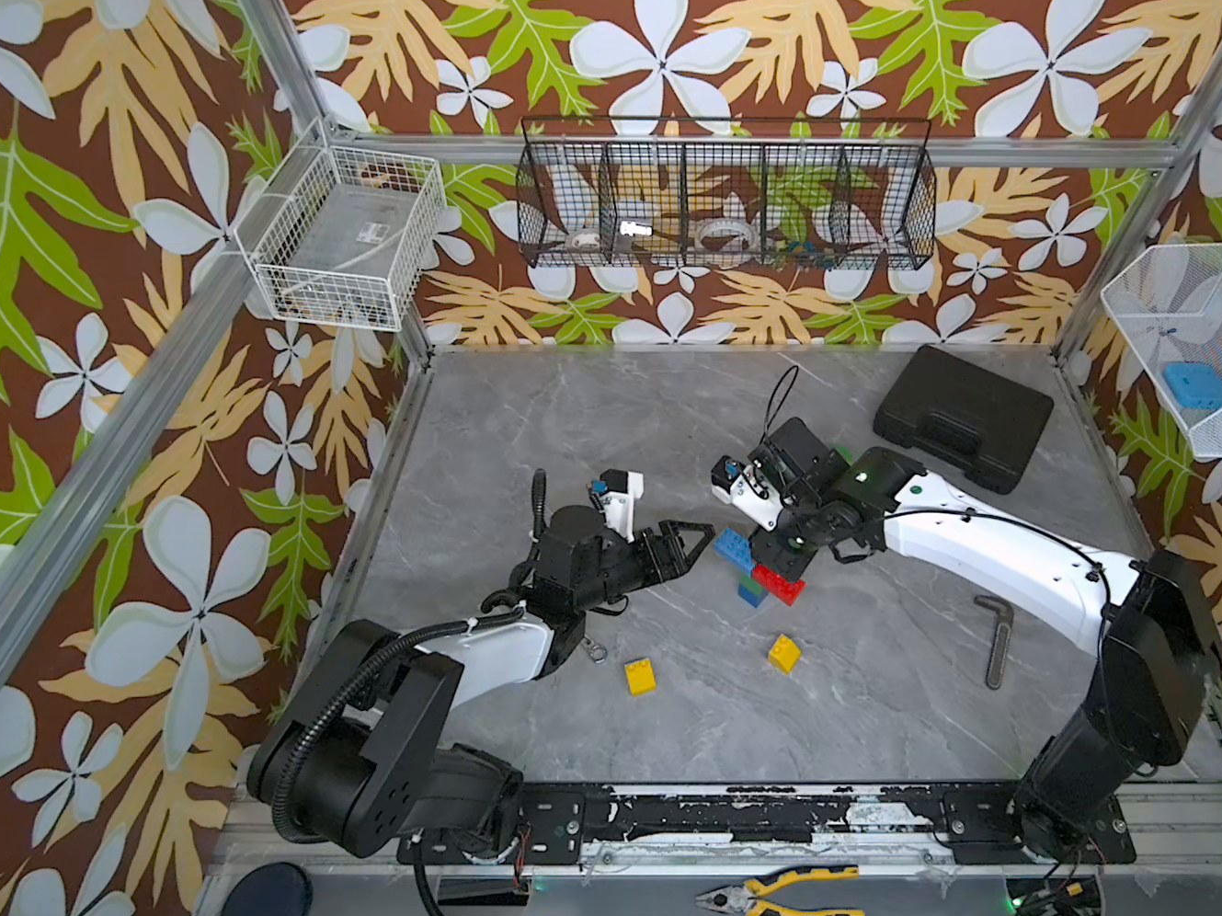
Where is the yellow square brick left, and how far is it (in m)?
(641, 674), 0.846 m
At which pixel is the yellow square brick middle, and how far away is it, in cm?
(785, 653), 86.8 cm
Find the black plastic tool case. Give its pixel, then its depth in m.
(942, 399), 1.104 m
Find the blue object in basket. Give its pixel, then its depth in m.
(1197, 386), 0.825 m
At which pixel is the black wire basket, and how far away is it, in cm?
(857, 195), 99.0 cm
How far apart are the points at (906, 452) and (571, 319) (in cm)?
63.0
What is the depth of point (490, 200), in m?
1.032
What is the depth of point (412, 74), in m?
0.884
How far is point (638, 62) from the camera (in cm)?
87.2
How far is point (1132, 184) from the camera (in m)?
1.016
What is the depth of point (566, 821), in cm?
75.7
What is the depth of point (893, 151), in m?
0.933
